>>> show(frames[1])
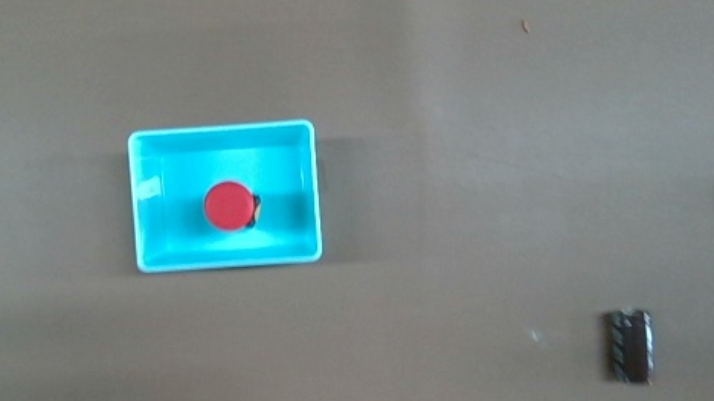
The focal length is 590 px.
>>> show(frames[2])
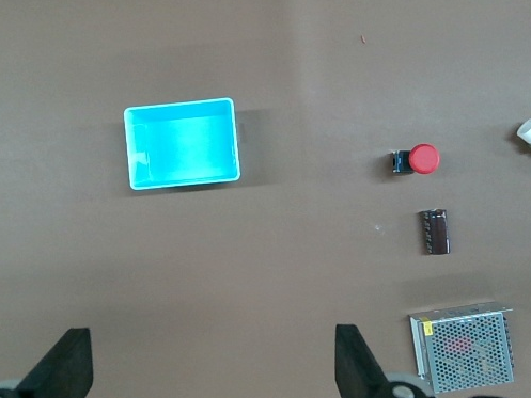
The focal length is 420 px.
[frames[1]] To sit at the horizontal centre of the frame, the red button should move right.
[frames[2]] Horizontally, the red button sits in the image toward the right.
